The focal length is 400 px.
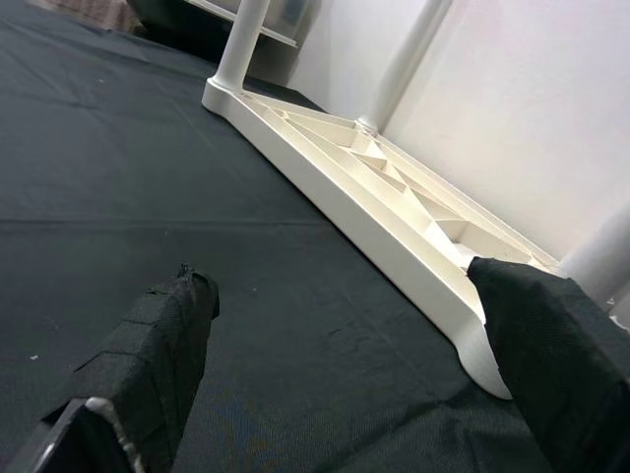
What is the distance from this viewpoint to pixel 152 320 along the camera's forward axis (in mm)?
72

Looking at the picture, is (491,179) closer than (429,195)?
No

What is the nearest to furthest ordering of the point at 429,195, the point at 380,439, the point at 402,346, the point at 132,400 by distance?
the point at 132,400
the point at 380,439
the point at 402,346
the point at 429,195

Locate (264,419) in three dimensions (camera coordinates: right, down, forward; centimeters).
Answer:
(-2.9, 9.4, 20.1)

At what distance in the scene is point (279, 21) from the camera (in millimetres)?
959

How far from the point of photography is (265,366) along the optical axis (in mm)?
230

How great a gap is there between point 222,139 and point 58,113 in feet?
0.600

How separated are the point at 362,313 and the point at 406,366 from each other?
5.3cm

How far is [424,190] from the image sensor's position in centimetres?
62.9

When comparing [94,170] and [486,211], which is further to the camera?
[486,211]

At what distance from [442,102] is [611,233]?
0.565 m

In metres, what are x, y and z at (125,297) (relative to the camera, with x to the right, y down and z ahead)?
(-0.111, 0.036, 0.226)

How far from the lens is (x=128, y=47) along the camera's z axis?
0.643 m

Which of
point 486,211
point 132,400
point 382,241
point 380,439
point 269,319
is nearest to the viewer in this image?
point 132,400

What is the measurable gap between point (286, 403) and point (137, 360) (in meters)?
0.169

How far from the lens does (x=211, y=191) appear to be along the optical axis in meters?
0.378

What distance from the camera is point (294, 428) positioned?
205 mm

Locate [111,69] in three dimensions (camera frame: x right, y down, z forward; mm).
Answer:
(-281, -220, 533)

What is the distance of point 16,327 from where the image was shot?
0.596ft

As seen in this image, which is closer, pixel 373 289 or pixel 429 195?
pixel 373 289

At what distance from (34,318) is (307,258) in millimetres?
210

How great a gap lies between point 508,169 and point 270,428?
2.071 ft

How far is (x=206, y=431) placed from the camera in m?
0.183
